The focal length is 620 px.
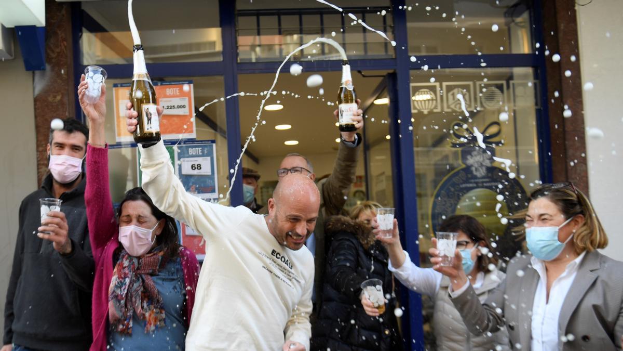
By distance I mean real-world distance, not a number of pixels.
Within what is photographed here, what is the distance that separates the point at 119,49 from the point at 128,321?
3.12 meters

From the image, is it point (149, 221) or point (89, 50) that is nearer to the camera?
point (149, 221)

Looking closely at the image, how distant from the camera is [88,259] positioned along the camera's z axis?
3.94m

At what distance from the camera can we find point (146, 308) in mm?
3787

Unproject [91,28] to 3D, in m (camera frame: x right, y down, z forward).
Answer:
(-2.13, -1.43, 5.98)

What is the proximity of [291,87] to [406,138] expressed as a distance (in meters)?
2.02

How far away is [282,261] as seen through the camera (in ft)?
11.4

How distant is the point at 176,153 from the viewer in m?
5.76

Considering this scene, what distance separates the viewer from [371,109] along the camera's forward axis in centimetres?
717

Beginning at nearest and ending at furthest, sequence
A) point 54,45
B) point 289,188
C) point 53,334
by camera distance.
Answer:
point 289,188 < point 53,334 < point 54,45

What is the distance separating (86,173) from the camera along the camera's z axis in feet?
12.8

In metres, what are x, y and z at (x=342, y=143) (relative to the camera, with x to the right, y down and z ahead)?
(0.24, -0.25, 4.85)

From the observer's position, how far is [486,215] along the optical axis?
6074 mm

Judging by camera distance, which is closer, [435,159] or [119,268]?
[119,268]

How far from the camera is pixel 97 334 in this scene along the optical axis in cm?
374

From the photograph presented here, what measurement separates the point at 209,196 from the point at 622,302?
3589 mm

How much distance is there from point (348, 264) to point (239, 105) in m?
2.02

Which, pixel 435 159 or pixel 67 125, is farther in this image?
pixel 435 159

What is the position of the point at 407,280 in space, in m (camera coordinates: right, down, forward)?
(0.73, 0.79, 4.69)

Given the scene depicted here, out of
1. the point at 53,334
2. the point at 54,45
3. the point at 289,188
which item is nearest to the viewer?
the point at 289,188

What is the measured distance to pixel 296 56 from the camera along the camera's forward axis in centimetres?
604

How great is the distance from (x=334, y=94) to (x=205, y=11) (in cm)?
250

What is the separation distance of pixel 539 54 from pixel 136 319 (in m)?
4.65
